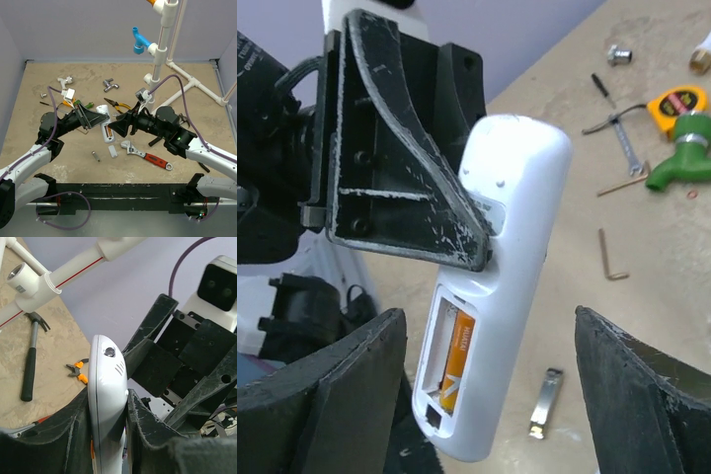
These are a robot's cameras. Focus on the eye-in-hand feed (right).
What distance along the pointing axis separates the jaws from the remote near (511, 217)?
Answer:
2.5 cm
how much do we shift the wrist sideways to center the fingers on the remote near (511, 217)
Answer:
0.8 cm right
